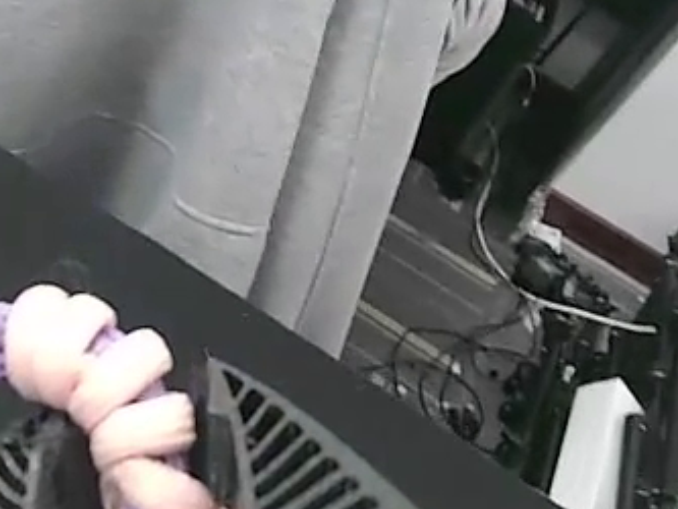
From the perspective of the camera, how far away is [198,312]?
41.4cm

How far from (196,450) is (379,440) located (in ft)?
0.97

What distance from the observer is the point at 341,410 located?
41.3cm

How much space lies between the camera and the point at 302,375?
0.42m

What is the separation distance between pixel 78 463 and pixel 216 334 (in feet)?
0.98

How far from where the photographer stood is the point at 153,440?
118 mm

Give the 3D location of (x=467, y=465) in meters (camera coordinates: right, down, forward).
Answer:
(0.056, 0.093, 0.422)

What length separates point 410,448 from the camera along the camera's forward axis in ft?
1.36

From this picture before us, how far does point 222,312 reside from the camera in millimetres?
421

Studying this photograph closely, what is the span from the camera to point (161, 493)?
119 millimetres

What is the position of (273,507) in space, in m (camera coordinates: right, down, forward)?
(-0.007, 0.028, 0.102)

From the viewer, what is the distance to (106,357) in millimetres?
120

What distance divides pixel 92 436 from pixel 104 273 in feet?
0.97
